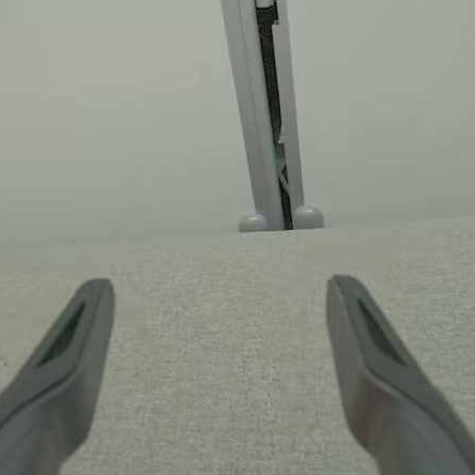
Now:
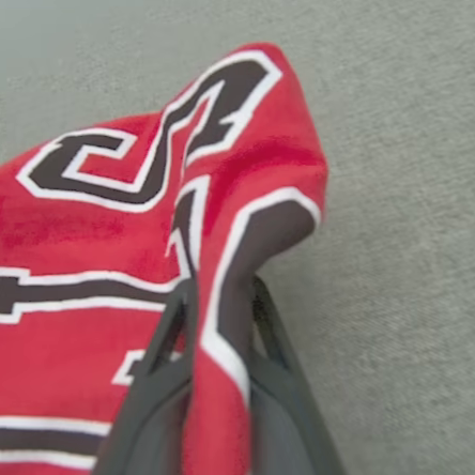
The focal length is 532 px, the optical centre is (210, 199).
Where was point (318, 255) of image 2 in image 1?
out of view
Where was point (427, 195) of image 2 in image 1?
out of view
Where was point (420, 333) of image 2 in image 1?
out of view
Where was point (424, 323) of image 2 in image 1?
out of view
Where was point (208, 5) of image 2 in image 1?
hidden
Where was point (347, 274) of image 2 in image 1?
out of view
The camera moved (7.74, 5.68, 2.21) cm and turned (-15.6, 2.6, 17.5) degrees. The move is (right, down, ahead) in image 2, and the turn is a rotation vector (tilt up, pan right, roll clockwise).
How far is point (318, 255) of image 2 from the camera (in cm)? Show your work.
Match in image 1: out of view, so can't triangulate
Estimated depth ≈ 14.8 cm
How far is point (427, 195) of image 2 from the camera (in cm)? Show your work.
Match in image 1: out of view, so can't triangulate
Estimated depth ≈ 14.9 cm
